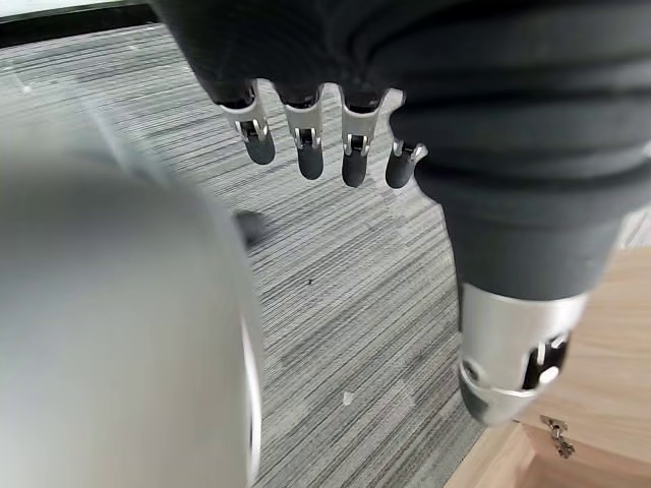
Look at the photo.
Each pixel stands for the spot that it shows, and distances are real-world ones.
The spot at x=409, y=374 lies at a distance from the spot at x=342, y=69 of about 78.4 cm.
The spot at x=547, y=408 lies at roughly 77.2 cm from the camera.
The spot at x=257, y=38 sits 7.6 cm from the camera.
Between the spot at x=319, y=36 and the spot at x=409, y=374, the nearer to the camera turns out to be the spot at x=319, y=36.
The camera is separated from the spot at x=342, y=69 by 7.3 cm.
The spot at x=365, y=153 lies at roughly 18.2 cm from the camera.
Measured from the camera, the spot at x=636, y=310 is 59.8 cm away.
